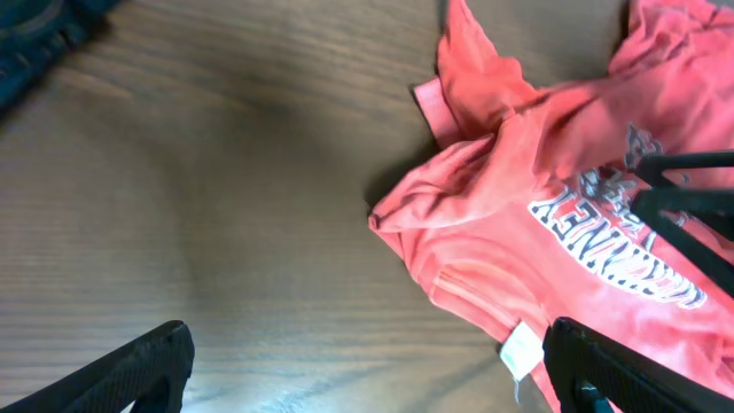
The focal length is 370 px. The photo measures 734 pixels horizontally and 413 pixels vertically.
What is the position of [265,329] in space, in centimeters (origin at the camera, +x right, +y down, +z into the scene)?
(-6.7, 7.8, 23.8)

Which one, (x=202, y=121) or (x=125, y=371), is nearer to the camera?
(x=125, y=371)

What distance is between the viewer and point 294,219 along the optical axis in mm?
256

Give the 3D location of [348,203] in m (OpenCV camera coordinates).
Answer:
(-0.016, -0.003, 0.272)

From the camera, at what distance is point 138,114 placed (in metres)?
0.23

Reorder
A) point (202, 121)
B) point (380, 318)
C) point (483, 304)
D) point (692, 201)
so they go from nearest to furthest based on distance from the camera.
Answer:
1. point (692, 201)
2. point (202, 121)
3. point (380, 318)
4. point (483, 304)

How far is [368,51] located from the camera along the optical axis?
0.985 feet

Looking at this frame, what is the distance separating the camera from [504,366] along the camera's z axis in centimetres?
29.5

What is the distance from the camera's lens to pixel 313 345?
9.71 inches

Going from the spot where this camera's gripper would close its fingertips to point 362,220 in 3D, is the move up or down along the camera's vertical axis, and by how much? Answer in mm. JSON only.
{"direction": "up", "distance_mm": 24}

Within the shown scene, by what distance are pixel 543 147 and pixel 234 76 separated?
9.96 inches

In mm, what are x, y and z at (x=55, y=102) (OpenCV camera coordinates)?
(-186, -62, 218)

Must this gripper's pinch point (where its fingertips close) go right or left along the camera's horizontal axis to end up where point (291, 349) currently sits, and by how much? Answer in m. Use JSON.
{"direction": "left", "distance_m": 0.050}

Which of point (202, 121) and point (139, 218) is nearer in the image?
point (139, 218)

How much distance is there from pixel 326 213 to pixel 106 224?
0.437ft

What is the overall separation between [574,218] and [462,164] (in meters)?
0.14

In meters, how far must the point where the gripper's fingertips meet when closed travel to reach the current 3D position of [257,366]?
0.17

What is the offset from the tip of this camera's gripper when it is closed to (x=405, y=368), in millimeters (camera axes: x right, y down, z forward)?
(26, 82, 171)

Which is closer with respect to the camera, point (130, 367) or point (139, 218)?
point (130, 367)

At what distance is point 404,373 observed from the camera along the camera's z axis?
10.43 inches

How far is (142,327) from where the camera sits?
214mm

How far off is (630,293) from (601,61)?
0.25 metres

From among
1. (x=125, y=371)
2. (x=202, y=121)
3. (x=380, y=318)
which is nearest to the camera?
(x=125, y=371)

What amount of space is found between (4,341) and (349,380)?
0.628 ft

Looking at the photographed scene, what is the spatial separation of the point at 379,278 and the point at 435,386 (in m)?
0.09

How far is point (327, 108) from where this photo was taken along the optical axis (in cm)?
27.9

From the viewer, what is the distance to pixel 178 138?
0.24 m
